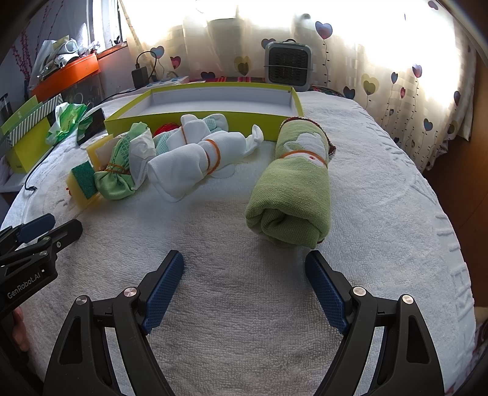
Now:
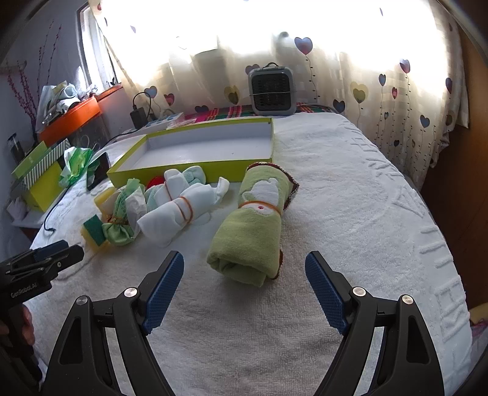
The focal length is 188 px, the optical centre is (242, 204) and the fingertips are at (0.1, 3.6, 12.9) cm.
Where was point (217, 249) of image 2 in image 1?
[269, 197]
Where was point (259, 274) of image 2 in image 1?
[313, 233]
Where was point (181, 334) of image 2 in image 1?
[205, 316]
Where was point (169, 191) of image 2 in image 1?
[186, 137]
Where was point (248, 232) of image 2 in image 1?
[305, 181]
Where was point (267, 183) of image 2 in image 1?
[313, 136]
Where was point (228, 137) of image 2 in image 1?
[244, 99]
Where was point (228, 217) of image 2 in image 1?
[272, 165]
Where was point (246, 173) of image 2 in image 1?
[284, 126]
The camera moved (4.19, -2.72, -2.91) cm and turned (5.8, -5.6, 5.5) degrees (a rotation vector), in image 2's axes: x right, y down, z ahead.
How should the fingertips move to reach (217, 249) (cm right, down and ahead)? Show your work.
In image 1: (269, 197)
Lens distortion: small
Corrected for the turn = (269, 197) rotated by (-5.8, 5.6, -5.5) degrees = (288, 213)
Disparity in x = 288 − 217 = 71 px
Pixels from centre = 288 − 242 = 46 px
Depth = (focal length × move right − pixels from centre × move ahead) / disparity = (188 × 4.19 − 46 × (-2.91)) / 71 = (787.72 − (-133.86)) / 71 = 921.58 / 71 = 13.0 cm
Right of the camera = (x − centre x) × depth / focal length = (217 − 242) × 13.0 / 188 = -1.7 cm
Down from the camera = (y − centre y) × depth / focal length = (249 − 204) × 13.0 / 188 = 3.1 cm
From the fingertips = (right, down, depth) − fingertips = (-1.7, 3.1, 13.0) − (0.1, 3.6, 12.9) = (-1.8, -0.5, 0.1) cm
Between the fingers? yes
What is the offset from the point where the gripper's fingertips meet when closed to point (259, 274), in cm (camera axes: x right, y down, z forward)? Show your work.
In image 1: (313, 233)
Lens distortion: small
Corrected for the turn = (313, 233) rotated by (-5.8, 5.6, -5.5) degrees = (340, 246)
Disparity in x = 340 − 259 = 81 px
Pixels from centre = 340 − 242 = 98 px
Depth = (focal length × move right − pixels from centre × move ahead) / disparity = (188 × 4.19 − 98 × (-2.91)) / 81 = (787.72 − (-285.18)) / 81 = 1072.9 / 81 = 13.2 cm
Right of the camera ≈ 1.2 cm
Down from the camera ≈ 5.2 cm
From the fingertips = (right, down, depth) − fingertips = (1.2, 5.2, 13.2) − (0.1, 3.6, 12.9) = (1.1, 1.6, 0.3) cm
Between the fingers? maybe
